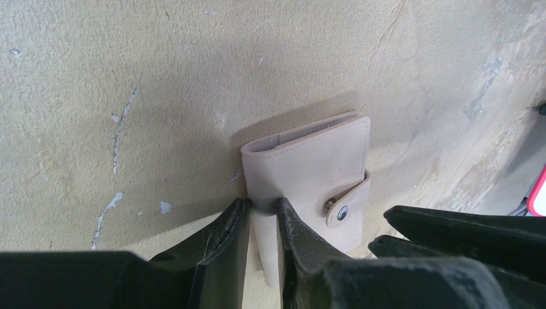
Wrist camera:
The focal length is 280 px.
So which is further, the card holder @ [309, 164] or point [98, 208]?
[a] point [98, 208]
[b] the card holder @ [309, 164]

[b]

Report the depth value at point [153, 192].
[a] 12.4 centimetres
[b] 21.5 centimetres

[a]

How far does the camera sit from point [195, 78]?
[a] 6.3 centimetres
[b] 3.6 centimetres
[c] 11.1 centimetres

[c]

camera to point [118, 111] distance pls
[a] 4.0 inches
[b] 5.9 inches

[a]

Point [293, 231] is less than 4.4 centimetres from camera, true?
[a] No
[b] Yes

[a]

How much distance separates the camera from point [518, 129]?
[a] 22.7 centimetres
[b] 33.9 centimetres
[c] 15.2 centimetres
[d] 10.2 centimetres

[b]

